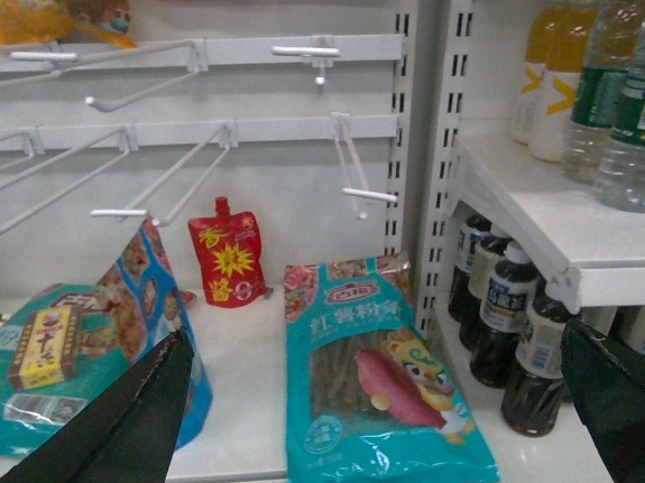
Prompt: Where in the image do you see a teal packet, and how far from the camera (in inches)?
Response: (379, 384), 19 inches

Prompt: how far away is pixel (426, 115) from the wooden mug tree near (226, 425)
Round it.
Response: I can't answer that: there isn't a wooden mug tree in the photo.

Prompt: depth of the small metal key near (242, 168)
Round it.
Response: The camera can't see the small metal key from here.

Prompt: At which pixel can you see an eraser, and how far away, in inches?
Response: I can't spot any eraser.

Prompt: how far between pixel (439, 29) and pixel (638, 297)
Round it.
Response: Estimated: 17 inches.

Prompt: By how much does the camera's distance to pixel (218, 108) exceed its distance to pixel (586, 176)? Round it.
Response: My estimate is 6 inches.

Prompt: Along the viewing direction, how far away is the red pouch? Round it.
Response: The red pouch sits about 26 inches away.

